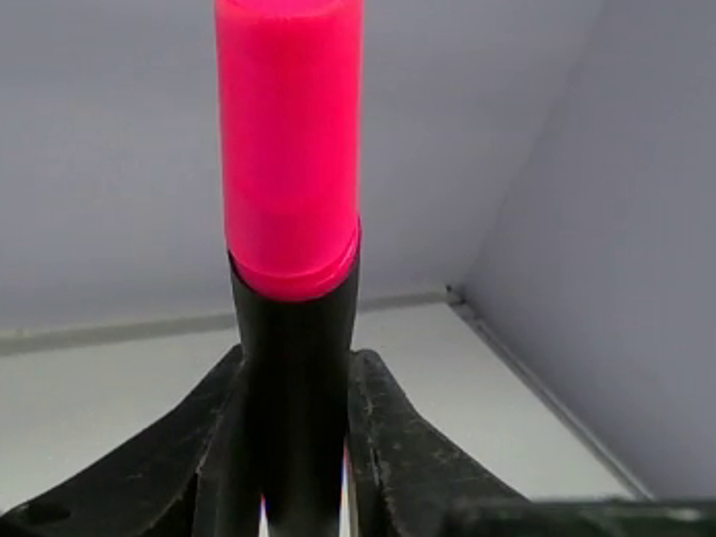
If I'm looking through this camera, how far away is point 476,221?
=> 98.0 centimetres or so.
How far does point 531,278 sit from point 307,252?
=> About 87.6 centimetres.
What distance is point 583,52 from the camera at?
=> Point 583,52 sits about 87.8 centimetres away.
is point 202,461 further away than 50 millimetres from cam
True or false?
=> True.
